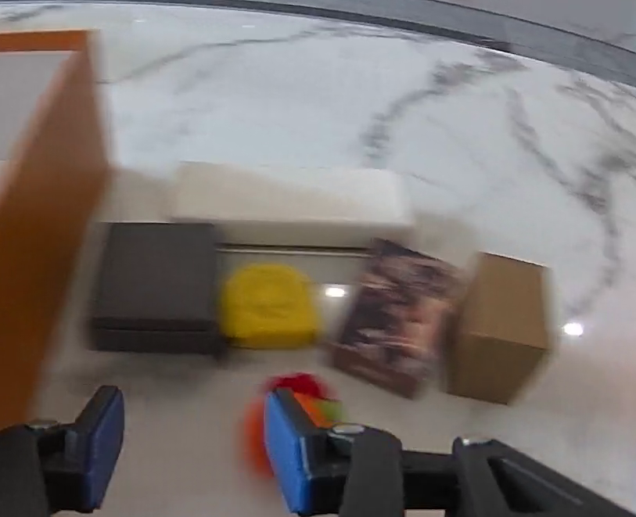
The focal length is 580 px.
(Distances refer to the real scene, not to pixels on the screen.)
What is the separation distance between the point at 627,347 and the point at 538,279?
0.117 meters

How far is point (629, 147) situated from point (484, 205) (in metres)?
0.222

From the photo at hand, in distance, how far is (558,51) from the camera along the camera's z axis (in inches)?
62.56

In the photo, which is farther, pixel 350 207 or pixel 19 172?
pixel 350 207

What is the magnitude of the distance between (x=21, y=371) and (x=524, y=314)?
0.259 metres

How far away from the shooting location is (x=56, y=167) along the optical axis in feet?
0.974

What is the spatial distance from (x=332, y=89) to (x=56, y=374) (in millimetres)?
352

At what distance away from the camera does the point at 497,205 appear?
0.442 meters

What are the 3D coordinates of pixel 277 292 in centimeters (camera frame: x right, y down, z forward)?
(-2.3, 1.9, 33.5)

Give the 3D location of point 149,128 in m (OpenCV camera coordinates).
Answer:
(-0.136, -0.107, 0.459)

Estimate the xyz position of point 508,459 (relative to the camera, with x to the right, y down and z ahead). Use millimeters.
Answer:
(32, 32, 88)

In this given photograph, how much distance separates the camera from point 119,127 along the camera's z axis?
45.6cm

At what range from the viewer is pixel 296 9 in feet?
5.060

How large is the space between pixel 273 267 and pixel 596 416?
0.729ft

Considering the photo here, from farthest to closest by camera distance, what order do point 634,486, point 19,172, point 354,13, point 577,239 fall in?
1. point 354,13
2. point 577,239
3. point 634,486
4. point 19,172

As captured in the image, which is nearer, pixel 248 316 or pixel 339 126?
pixel 248 316

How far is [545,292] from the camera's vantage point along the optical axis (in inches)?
12.07

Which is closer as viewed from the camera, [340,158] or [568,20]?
[340,158]

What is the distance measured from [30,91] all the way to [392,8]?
4.804ft

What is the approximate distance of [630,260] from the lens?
42.2 centimetres

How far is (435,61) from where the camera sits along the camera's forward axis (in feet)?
1.908

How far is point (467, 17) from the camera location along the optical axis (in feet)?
5.369

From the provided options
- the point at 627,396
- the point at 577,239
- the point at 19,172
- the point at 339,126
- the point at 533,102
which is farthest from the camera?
the point at 533,102
